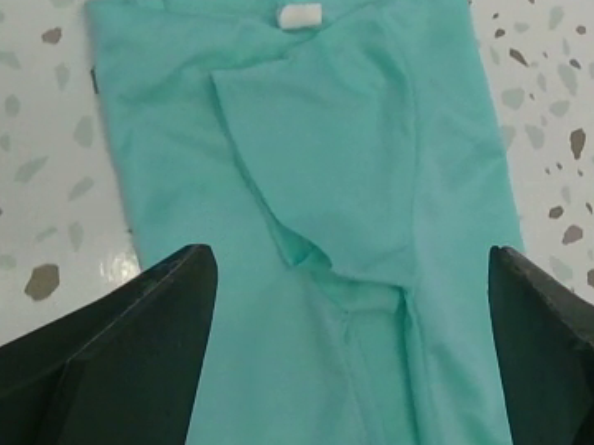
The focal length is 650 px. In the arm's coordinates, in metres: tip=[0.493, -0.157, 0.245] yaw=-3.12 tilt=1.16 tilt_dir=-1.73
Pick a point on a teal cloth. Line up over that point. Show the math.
Teal cloth: at (329, 154)
Where the gripper would land: (199, 304)
Offset right in the picture ~ 0.071 m
Offset up in the picture ~ 0.093 m
Picture right, in the arm's axes = (cos(yaw), sin(yaw)) = (cos(-3.12), sin(-3.12)) = (-1.000, -0.022)
Picture up, in the arm's axes = (-sin(yaw), cos(yaw)) = (0.022, -1.000)
Move = offset right * picture right + offset up * picture up = 0.071 * (-1.000, -0.022) + 0.093 * (0.022, -1.000) = (-0.069, -0.095) m
New position = tip + move = (0.493, -0.157) + (-0.069, -0.095) = (0.424, -0.252) m
Length of the move = sqrt((-0.069)**2 + (-0.095)**2) = 0.117 m
Lined up before moving (within 0.02 m)? 0.117 >= 0.02, so no
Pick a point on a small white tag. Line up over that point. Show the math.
Small white tag: at (296, 15)
Where the gripper would land: (199, 304)
Offset right in the picture ~ 0.045 m
Offset up in the picture ~ 0.181 m
Picture right, in the arm's axes = (cos(yaw), sin(yaw)) = (cos(-3.12), sin(-3.12)) = (-1.000, -0.022)
Picture up, in the arm's axes = (-sin(yaw), cos(yaw)) = (0.022, -1.000)
Move = offset right * picture right + offset up * picture up = 0.045 * (-1.000, -0.022) + 0.181 * (0.022, -1.000) = (-0.041, -0.182) m
New position = tip + move = (0.493, -0.157) + (-0.041, -0.182) = (0.452, -0.339) m
Length of the move = sqrt((-0.041)**2 + (-0.182)**2) = 0.187 m
Lined up before moving (within 0.02 m)? 0.187 >= 0.02, so no
